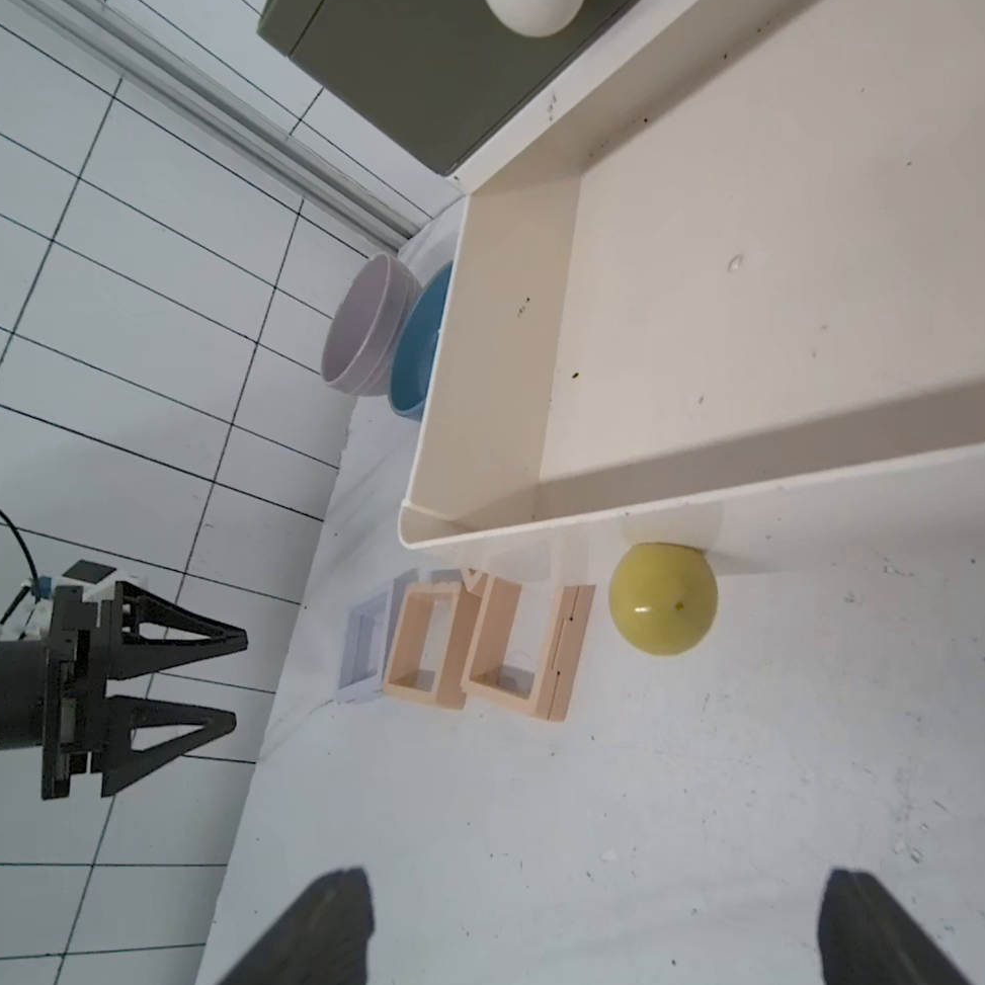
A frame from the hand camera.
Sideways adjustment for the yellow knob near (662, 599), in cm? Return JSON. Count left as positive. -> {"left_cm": -1.6}
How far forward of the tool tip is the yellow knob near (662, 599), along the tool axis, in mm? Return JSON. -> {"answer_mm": 83}
